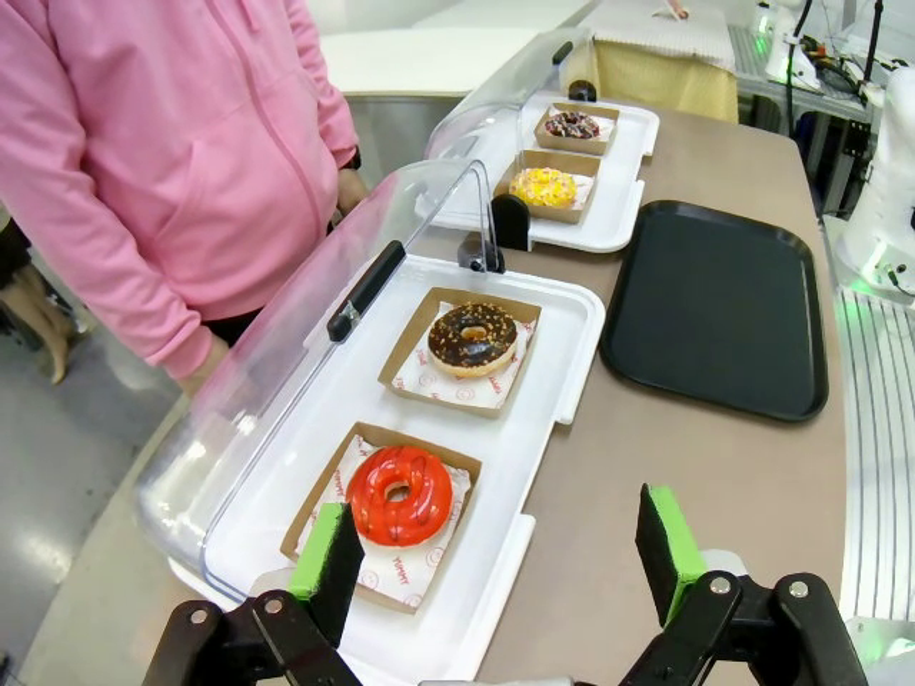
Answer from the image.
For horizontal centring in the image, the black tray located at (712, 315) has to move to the left.
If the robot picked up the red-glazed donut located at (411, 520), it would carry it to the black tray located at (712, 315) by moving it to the right in the frame.
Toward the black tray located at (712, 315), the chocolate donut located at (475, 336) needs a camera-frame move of 11.1 inches right, 1.2 inches up and 1.1 inches forward.
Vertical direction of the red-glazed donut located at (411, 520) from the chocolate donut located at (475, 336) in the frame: down
